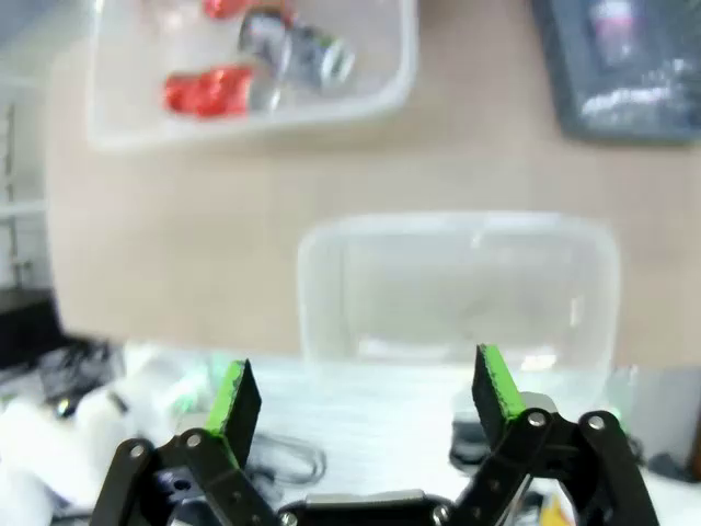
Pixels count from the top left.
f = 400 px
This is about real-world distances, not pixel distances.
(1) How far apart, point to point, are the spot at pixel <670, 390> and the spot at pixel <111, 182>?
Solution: 69.8 in
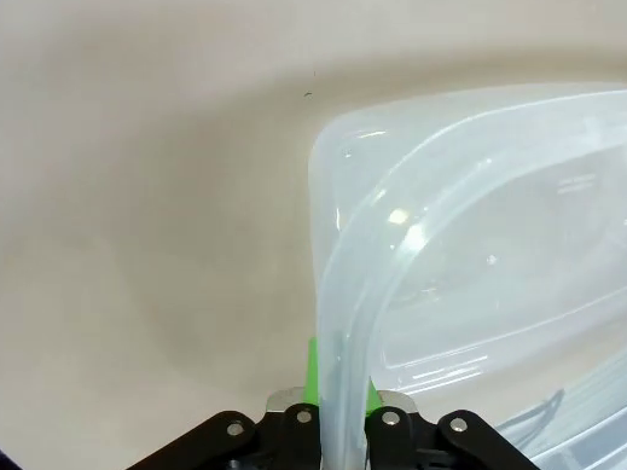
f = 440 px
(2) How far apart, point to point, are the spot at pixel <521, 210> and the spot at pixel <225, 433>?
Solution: 6.7 in
